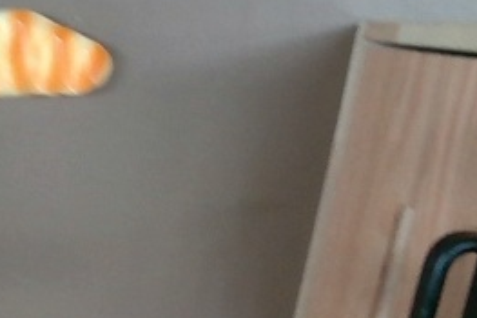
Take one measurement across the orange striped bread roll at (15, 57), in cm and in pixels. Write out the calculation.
Real size ≈ 6.1 cm
Edge pixels: (15, 9), (15, 95)
Apparent size = 95 - 9 = 86 px
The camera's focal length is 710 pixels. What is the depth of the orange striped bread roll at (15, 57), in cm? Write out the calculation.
Distance from the camera = focal length · real size / apparent size = 710 · 6.1 / 86 = 50.4 cm
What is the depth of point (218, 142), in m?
0.56
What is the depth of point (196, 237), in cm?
58.1
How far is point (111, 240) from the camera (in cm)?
57.7
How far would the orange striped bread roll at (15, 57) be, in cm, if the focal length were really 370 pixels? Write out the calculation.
Distance from the camera = focal length · real size / apparent size = 370 · 6.1 / 86 = 26.2 cm
